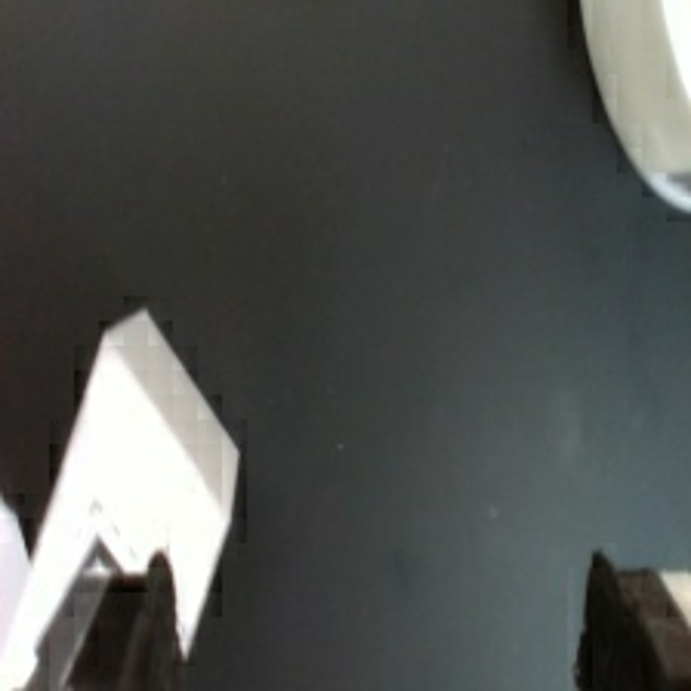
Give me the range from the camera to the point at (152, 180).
13.7 centimetres
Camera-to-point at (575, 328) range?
16.1 centimetres
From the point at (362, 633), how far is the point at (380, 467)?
3.1 centimetres
